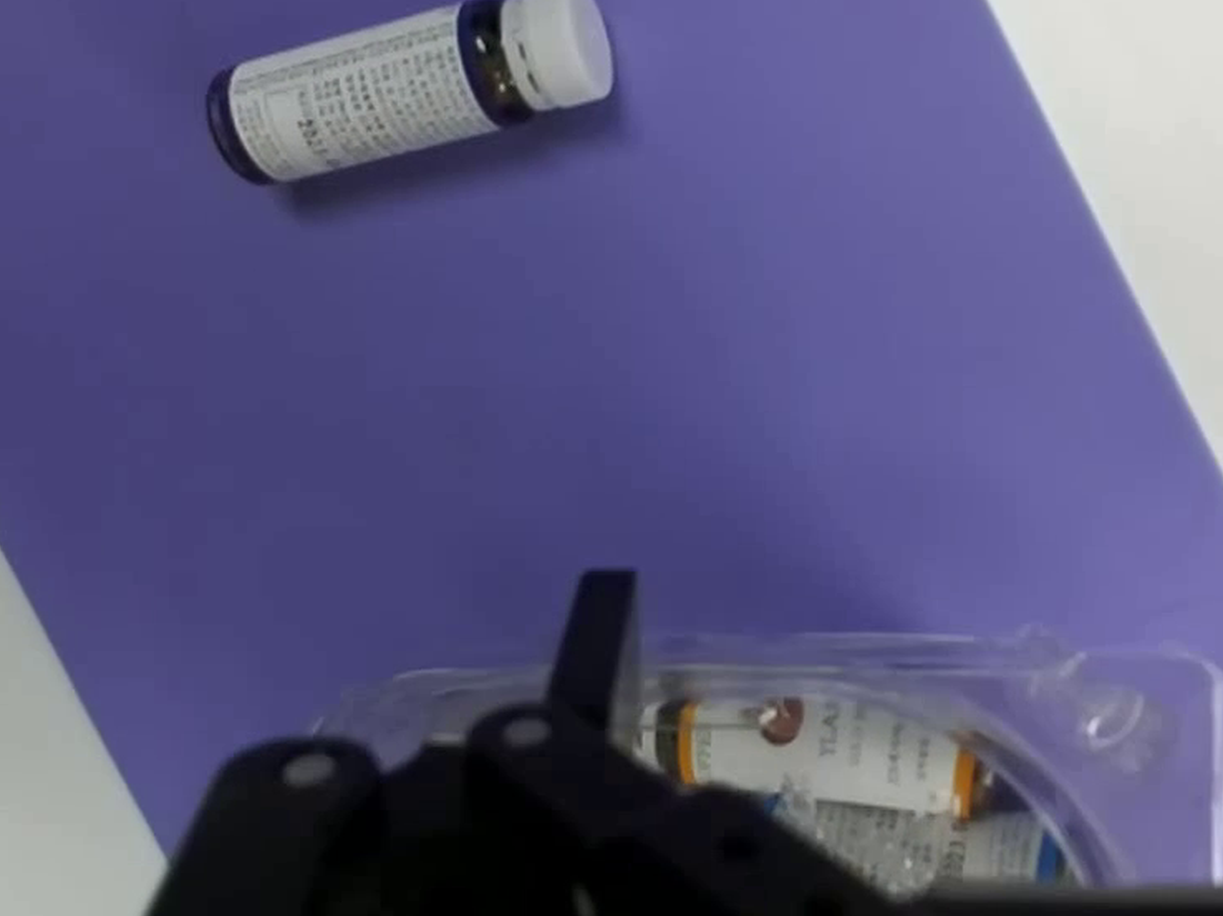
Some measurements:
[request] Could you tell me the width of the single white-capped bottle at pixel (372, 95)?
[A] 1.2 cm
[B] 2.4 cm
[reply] [B] 2.4 cm
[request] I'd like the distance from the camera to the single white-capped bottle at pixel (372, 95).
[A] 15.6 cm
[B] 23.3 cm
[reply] [B] 23.3 cm
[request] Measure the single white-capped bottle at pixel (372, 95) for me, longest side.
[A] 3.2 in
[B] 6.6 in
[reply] [A] 3.2 in
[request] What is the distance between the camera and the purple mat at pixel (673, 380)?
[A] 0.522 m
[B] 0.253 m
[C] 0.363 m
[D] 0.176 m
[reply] [B] 0.253 m
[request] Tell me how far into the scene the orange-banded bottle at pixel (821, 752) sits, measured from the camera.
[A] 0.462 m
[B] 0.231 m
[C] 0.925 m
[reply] [B] 0.231 m
